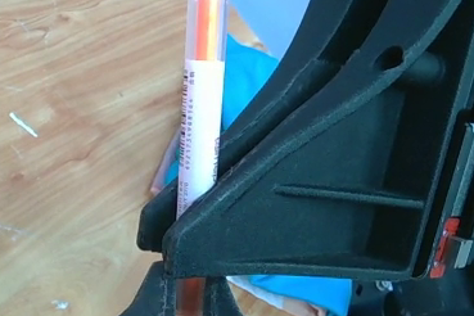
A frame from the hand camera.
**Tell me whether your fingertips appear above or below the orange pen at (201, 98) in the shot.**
below

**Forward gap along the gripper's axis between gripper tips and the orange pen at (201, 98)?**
17 millimeters

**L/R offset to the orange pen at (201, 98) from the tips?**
right by 2 millimeters

